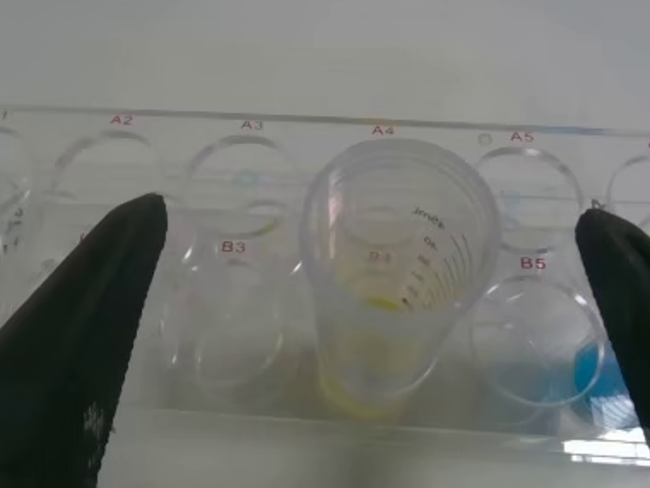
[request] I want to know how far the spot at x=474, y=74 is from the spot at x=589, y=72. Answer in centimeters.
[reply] 5.1 cm.
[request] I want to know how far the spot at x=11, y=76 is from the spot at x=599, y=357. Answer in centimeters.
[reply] 26.4 cm.
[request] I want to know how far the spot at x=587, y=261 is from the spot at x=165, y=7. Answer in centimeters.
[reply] 23.4 cm.
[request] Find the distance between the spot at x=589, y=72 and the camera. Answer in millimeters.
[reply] 245 mm.
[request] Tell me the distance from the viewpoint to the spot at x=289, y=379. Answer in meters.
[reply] 0.191 m.
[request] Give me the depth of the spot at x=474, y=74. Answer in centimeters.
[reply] 24.7 cm.
